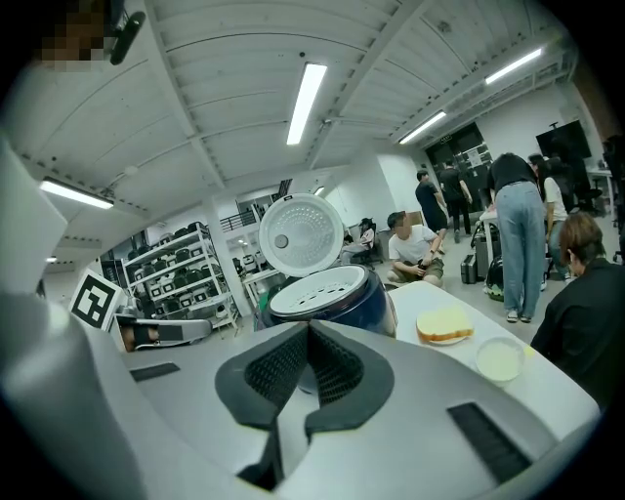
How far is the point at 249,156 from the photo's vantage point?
2.398 meters

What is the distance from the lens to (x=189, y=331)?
0.465 feet

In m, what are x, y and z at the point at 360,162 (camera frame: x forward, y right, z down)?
(3.288, 1.254, -2.119)

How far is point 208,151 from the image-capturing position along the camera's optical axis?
180.4 centimetres

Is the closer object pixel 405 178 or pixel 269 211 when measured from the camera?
pixel 269 211

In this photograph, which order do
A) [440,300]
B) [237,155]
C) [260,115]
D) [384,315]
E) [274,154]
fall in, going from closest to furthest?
1. [384,315]
2. [440,300]
3. [260,115]
4. [237,155]
5. [274,154]

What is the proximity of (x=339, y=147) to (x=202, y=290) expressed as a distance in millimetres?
4195

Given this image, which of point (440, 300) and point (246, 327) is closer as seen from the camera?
point (440, 300)

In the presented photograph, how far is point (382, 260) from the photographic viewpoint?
3.142 meters

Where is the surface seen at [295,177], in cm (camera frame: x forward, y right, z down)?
(340.8, -37.4, -172.0)

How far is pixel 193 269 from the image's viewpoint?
2.366 meters

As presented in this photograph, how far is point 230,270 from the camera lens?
2.792 meters

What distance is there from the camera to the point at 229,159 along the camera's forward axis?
223.8 centimetres

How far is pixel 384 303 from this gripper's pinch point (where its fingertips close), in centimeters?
19.3

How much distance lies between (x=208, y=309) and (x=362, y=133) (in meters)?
4.814

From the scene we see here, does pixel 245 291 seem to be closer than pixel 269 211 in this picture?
No

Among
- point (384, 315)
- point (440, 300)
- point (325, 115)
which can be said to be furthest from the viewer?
point (325, 115)

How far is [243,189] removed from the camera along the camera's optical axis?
10.113ft

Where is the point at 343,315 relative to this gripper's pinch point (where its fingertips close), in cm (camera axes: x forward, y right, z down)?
(9.8, 5.5, 4.9)

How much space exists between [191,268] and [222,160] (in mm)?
2131

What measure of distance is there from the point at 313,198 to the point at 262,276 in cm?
228.1

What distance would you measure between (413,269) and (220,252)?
10.681 feet

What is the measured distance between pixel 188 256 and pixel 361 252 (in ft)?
11.601

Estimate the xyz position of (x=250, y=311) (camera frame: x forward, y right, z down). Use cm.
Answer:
(281.7, -125.6, 133.4)

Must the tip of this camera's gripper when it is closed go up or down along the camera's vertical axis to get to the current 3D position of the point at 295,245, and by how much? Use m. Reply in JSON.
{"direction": "up", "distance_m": 0.058}

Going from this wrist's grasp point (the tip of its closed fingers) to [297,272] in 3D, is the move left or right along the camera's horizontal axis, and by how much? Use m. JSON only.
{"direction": "left", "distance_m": 0.034}

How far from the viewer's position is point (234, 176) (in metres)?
2.838
